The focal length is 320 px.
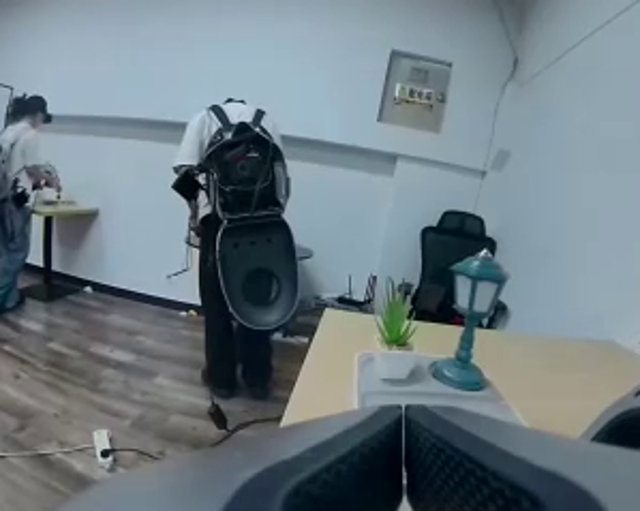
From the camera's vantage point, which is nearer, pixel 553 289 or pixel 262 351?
pixel 553 289

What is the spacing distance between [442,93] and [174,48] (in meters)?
2.085

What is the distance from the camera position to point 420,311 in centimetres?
206.5

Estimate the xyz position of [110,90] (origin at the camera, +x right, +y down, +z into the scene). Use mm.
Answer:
(-1788, -1311, 2385)

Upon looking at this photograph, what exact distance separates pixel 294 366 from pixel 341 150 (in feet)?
4.936

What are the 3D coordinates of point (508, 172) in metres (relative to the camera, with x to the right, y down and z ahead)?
(1.240, -0.566, 1.869)

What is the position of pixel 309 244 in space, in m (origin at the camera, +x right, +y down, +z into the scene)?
(-0.080, -0.077, 2.379)

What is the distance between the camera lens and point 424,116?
6.770 feet

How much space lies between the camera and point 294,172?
7.589 ft

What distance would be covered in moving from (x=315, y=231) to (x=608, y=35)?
210.2cm

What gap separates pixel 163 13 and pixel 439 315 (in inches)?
124.65

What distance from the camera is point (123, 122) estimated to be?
246.8 cm

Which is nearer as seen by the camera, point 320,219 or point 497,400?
point 497,400

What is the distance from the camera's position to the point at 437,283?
2020 mm

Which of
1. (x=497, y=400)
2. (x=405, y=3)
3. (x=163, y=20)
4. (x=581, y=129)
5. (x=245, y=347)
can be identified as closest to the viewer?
(x=497, y=400)

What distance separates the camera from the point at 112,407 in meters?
1.411

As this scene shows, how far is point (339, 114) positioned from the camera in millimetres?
2159

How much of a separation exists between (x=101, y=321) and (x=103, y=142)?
1447 mm

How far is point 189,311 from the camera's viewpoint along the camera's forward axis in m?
2.652

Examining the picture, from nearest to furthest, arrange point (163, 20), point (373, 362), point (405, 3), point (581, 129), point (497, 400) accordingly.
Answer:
point (497, 400), point (373, 362), point (581, 129), point (405, 3), point (163, 20)

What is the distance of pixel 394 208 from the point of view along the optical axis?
221.5 cm

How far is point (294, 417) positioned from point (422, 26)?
2540 mm

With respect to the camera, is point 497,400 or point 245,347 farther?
point 245,347
